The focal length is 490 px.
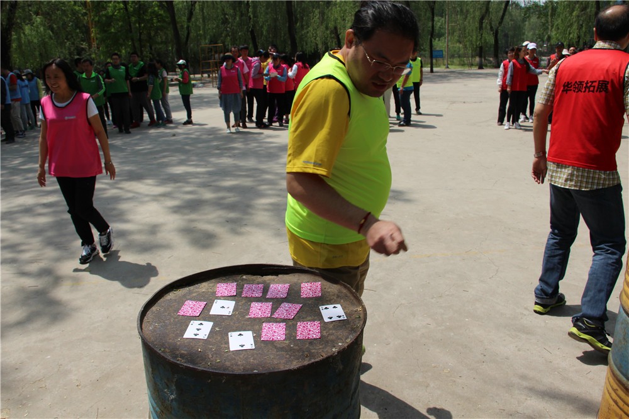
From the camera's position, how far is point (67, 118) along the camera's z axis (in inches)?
165

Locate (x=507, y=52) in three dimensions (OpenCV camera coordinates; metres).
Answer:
(4.57, -3.72, 11.59)

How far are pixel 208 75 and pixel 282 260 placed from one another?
105 feet

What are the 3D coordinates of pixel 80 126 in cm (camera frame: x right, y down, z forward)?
(-202, -71, 423)

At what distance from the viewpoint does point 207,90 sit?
917 inches

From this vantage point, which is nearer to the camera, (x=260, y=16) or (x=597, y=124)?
(x=597, y=124)

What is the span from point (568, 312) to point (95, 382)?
3202 mm

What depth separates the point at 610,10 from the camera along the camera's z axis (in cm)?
299

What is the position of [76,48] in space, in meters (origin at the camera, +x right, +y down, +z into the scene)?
(-14.24, -9.65, 29.28)

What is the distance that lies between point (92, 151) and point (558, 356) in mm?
3922

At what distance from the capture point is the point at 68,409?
267 centimetres

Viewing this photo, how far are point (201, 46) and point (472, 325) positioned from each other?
31.2m

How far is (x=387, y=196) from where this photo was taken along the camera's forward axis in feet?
7.48

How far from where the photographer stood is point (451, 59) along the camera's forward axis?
47.1m

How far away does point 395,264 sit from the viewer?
14.1 feet

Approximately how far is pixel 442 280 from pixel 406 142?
5.76 m

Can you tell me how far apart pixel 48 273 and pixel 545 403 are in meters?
3.96

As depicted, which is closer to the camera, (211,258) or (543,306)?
(543,306)

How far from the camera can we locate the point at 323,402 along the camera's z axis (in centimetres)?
160

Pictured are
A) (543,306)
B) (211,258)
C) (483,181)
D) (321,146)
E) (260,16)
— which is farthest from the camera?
(260,16)

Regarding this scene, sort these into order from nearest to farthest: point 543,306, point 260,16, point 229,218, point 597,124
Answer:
1. point 597,124
2. point 543,306
3. point 229,218
4. point 260,16

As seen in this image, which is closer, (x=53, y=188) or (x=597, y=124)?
(x=597, y=124)

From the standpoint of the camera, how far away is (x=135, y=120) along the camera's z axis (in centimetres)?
1254
